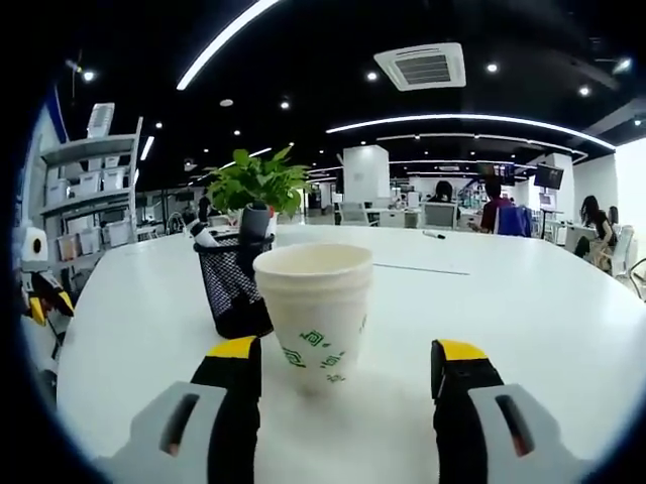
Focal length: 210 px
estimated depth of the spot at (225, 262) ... 16.8 centimetres
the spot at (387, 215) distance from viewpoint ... 314.1 centimetres
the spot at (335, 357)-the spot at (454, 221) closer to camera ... the spot at (335, 357)
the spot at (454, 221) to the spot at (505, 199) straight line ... 71.9 centimetres
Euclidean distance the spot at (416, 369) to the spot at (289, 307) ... 11.7 centimetres
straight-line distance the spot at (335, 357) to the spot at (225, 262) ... 12.4 centimetres
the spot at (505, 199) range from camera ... 180.1 centimetres
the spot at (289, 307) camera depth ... 10.2 centimetres
